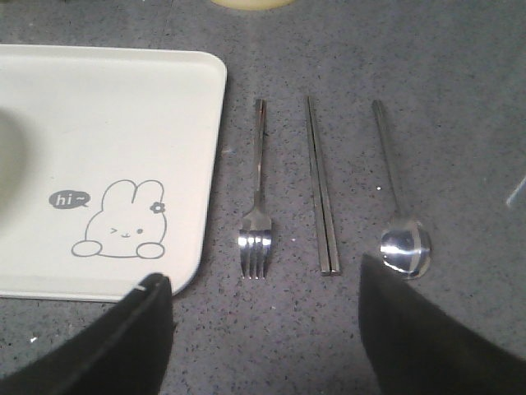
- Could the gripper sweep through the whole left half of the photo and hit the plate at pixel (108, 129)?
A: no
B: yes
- B: yes
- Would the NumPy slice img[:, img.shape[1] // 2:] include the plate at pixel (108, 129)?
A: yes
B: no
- B: no
